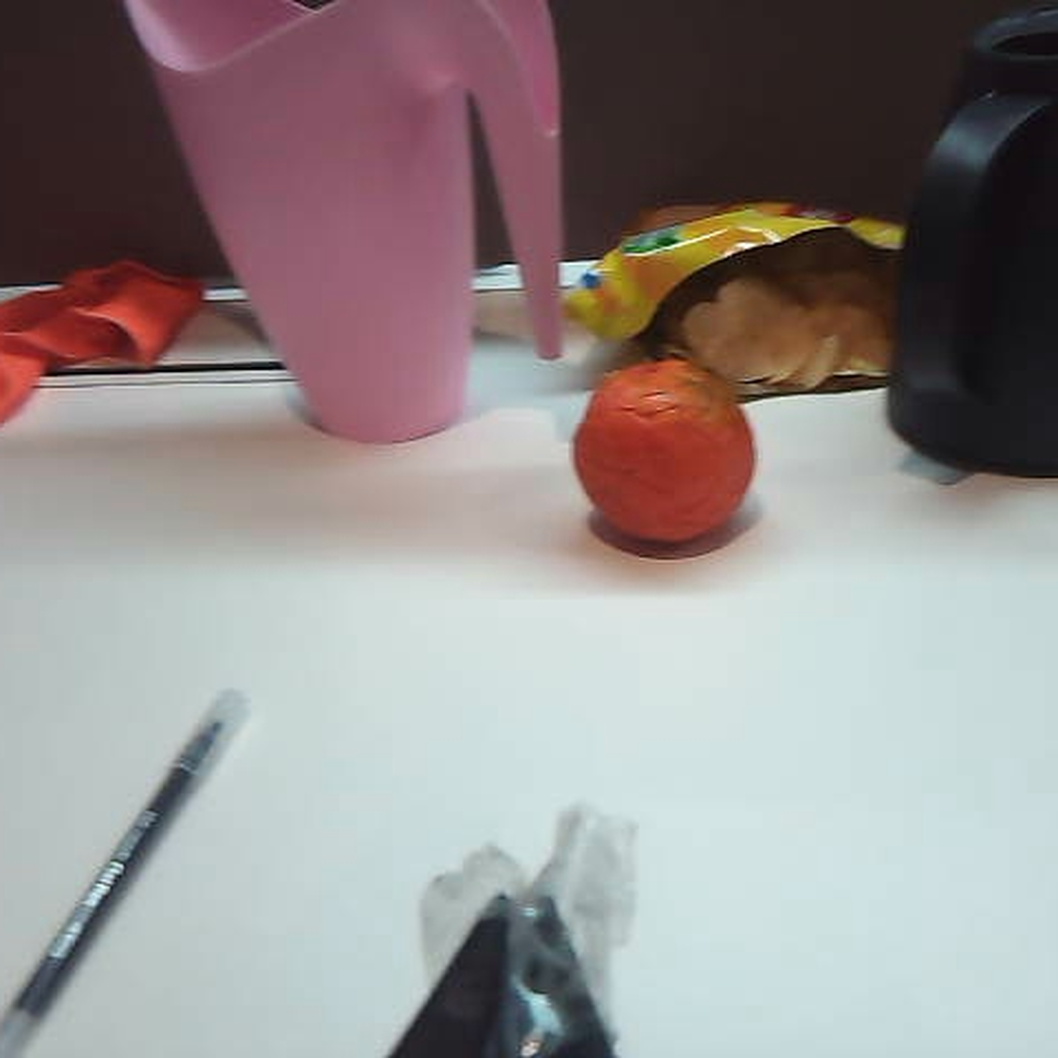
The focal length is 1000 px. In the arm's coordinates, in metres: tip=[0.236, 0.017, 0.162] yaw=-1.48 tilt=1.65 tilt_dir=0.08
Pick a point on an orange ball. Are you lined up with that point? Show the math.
Orange ball: pixel (664, 450)
Where the gripper would land if lowered vertically: below the image
Error right in the image ~ 0.014 m
Error up in the image ~ 0.279 m
Image right, in the arm's axes = (cos(yaw), sin(yaw)) = (cos(-1.48), sin(-1.48)) = (0.091, -0.996)
Image up, in the arm's axes = (-sin(yaw), cos(yaw)) = (0.996, 0.091)
Move = error right * image right + error up * image up = 0.014 * (0.091, -0.996) + 0.279 * (0.996, 0.091) = (0.279, 0.011) m
Goal = tip + move = (0.236, 0.017) + (0.279, 0.011) = (0.515, 0.028) m
Length of the move = sqrt(0.279**2 + 0.011**2) = 0.279 m
Lined up (within 0.02 m)? 0.279 >= 0.02, so no
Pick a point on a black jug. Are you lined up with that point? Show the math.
Black jug: pixel (1043, 245)
Where the gripper would land if lowered vertically: below the image
Error right in the image ~ 0.164 m
Error up in the image ~ 0.326 m
Image right, in the arm's axes = (cos(yaw), sin(yaw)) = (cos(-1.48), sin(-1.48)) = (0.091, -0.996)
Image up, in the arm's axes = (-sin(yaw), cos(yaw)) = (0.996, 0.091)
Move = error right * image right + error up * image up = 0.164 * (0.091, -0.996) + 0.326 * (0.996, 0.091) = (0.340, -0.134) m
Goal = tip + move = (0.236, 0.017) + (0.340, -0.134) = (0.576, -0.117) m
Length of the move = sqrt(0.340**2 + (-0.134)**2) = 0.365 m
Lined up (within 0.02 m)? 0.365 >= 0.02, so no
